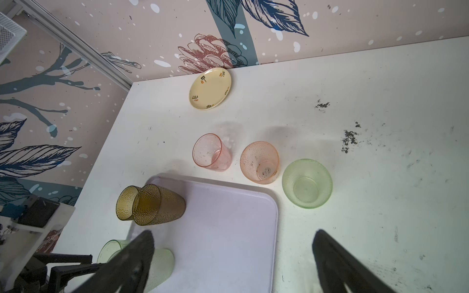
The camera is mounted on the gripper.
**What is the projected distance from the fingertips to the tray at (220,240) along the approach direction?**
approx. 0.167 m

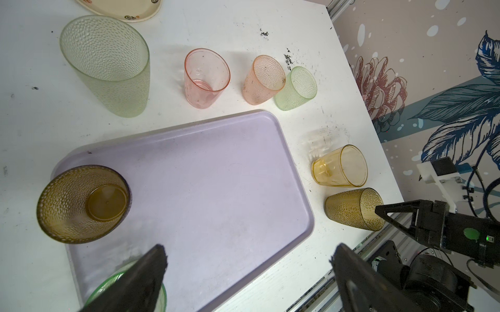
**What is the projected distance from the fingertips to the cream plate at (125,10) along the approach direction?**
approx. 0.339 m

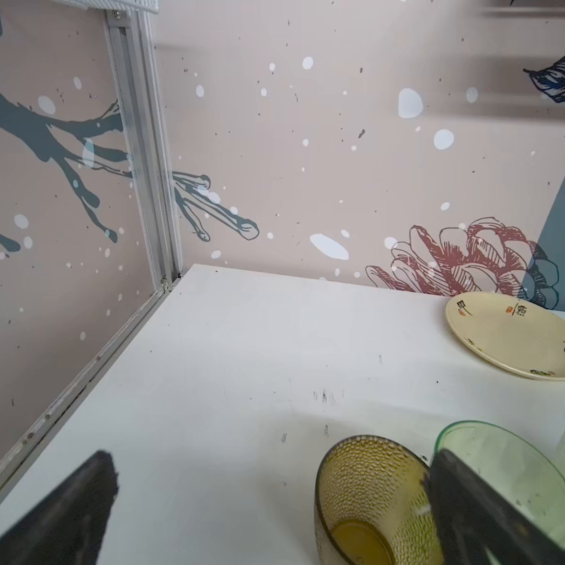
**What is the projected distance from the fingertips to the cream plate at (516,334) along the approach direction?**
approx. 0.273 m

